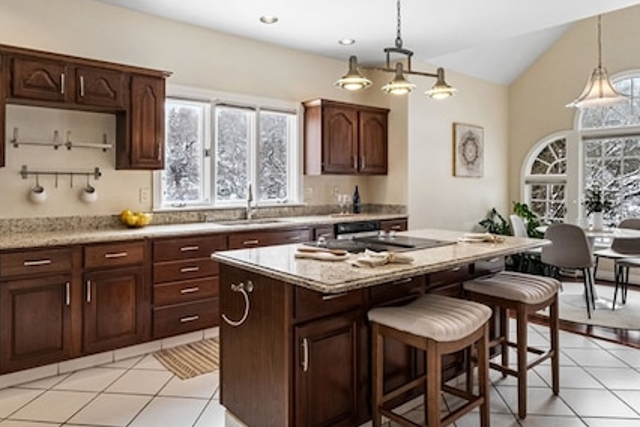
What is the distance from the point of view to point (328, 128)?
4.90 m

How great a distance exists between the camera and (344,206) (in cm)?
548

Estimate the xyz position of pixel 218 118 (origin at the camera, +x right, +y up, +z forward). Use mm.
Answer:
(-1018, 963, 4417)

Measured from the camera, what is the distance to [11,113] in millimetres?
3195

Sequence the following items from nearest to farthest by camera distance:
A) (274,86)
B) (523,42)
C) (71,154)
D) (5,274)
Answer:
(5,274) → (71,154) → (274,86) → (523,42)

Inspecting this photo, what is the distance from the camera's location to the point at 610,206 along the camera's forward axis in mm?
5861

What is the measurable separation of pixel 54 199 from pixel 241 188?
5.65 ft

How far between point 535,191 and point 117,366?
20.2ft

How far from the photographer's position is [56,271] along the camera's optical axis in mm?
2958

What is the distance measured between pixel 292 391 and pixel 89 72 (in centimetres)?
278

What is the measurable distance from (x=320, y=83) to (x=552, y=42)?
365 cm

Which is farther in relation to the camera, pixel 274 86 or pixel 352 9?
pixel 274 86

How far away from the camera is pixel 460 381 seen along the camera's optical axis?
3.03 m

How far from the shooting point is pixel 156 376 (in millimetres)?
3106

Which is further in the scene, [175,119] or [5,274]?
[175,119]

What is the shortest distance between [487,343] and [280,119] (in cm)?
340

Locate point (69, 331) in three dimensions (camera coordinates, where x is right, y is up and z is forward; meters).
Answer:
(-1.69, -0.79, 3.06)

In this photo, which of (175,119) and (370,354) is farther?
(175,119)

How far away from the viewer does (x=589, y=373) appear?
10.5ft

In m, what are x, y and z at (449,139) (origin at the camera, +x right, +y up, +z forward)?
(1.71, 1.00, 5.92)

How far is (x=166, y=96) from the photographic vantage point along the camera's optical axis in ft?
12.8

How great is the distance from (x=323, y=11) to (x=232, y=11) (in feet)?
2.63

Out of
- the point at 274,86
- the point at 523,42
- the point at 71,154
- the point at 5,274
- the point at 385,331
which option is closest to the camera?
the point at 385,331
